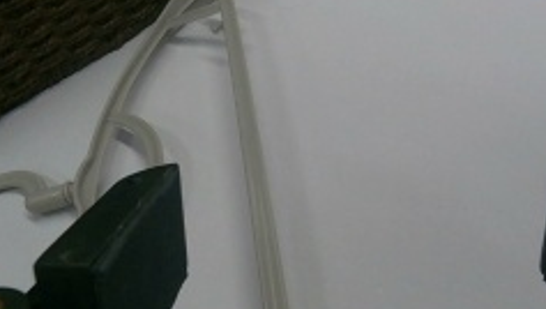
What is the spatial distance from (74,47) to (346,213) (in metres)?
0.244

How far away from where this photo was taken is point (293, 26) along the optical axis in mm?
387

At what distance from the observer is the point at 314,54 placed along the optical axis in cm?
35.8

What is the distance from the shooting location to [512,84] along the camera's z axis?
0.303 metres

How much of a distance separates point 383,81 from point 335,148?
0.216 feet

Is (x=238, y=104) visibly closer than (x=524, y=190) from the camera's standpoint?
No

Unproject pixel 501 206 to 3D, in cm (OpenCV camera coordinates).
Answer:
(11.6, 2.6, 24.4)

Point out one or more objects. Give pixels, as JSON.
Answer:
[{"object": "hanger", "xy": [256, 197]}]

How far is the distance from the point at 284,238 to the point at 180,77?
16.3 cm

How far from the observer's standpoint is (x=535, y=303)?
208 millimetres

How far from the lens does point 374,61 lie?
0.342m

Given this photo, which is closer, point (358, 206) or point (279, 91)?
point (358, 206)

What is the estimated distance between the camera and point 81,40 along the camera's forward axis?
382 mm

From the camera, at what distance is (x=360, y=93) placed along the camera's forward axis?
0.321 metres

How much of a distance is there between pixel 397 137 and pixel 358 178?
3.8 centimetres

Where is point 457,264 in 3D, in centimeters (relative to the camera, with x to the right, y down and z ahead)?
(8.7, 5.1, 22.7)

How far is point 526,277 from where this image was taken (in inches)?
8.51

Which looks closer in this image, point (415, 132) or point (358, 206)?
point (358, 206)
